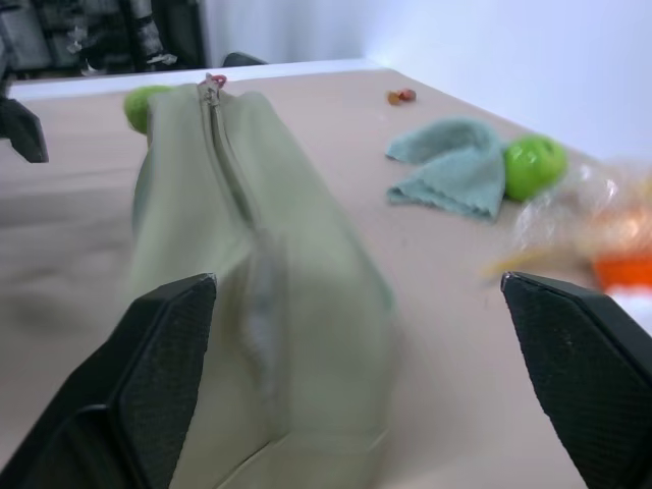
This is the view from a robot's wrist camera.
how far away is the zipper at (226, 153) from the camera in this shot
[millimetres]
About 175 millimetres.

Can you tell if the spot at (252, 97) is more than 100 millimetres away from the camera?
Yep.

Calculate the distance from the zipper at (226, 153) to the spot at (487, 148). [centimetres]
About 36.6 centimetres.

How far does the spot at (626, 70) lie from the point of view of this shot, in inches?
About 20.6 inches.

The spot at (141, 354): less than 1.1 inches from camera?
Nope.

